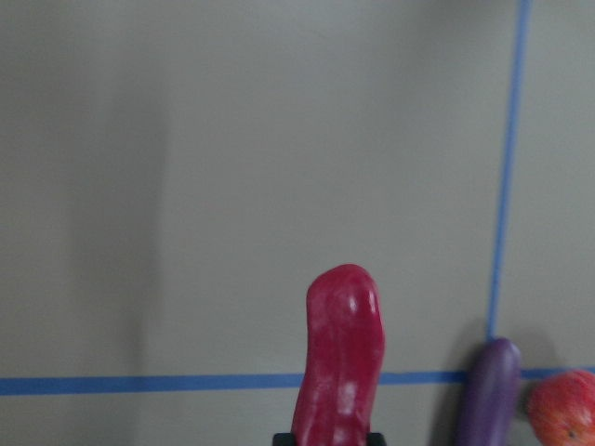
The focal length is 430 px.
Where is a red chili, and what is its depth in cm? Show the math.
Position in the image: (346, 332)
Opposite edges: (308, 353), (382, 361)
Apparent size = sqrt((382 - 308)^2 + (361 - 353)^2) = 74 px
True size ≈ 2.4 cm
Distance from the camera = focal length * true size / apparent size = 430 * 2.4 / 74 = 13.9 cm
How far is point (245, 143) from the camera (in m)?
0.28
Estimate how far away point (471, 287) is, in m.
0.36
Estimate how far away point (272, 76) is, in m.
0.28
